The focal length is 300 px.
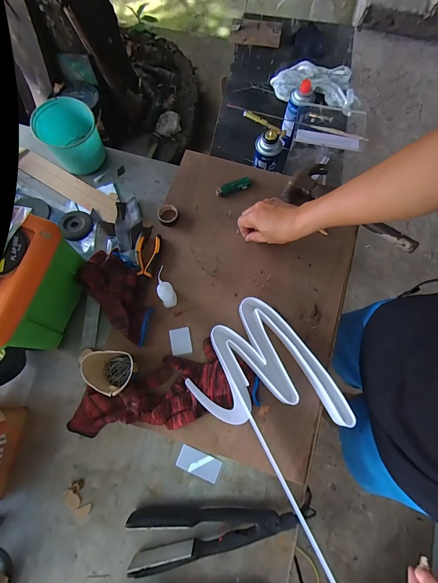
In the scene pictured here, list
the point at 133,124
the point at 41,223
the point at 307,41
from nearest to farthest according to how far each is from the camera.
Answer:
the point at 41,223, the point at 307,41, the point at 133,124

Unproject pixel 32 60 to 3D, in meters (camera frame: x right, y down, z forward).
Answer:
(-0.730, -0.907, 1.181)

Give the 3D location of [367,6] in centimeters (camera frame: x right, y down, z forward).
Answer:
(89.3, -171.6, 181.2)

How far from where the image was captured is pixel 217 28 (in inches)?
84.11

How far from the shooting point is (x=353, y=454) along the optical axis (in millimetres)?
656

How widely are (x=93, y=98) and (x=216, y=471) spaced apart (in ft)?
4.675

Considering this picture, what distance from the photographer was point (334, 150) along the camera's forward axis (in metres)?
0.688

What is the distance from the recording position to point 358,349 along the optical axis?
61.2 centimetres

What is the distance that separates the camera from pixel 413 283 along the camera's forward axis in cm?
139.4

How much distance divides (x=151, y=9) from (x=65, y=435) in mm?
2624

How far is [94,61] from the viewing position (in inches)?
48.06

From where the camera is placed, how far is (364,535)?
3.695ft

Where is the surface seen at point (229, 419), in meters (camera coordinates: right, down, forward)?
(0.019, 0.224, 0.528)

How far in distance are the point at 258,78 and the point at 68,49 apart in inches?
30.24

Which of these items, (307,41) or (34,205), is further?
(307,41)

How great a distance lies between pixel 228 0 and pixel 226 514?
114.65 inches

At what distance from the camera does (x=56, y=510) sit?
0.526 m

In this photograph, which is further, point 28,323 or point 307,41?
point 307,41

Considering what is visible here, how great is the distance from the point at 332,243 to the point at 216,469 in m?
0.502

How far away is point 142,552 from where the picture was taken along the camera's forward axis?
0.488 m

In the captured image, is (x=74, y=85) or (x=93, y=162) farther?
(x=74, y=85)

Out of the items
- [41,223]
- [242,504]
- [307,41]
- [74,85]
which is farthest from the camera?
[74,85]

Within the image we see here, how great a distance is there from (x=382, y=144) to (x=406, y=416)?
5.283 feet
